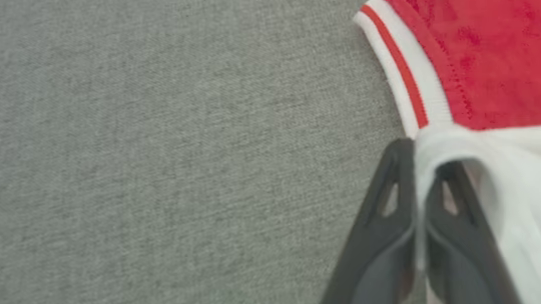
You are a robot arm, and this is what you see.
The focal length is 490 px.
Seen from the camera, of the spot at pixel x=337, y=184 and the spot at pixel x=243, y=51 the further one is the spot at pixel x=243, y=51.
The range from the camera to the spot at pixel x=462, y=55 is 0.15 meters.
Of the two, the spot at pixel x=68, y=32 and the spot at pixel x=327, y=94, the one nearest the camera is the spot at pixel x=327, y=94.
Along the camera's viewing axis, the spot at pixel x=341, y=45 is 0.18 meters out.
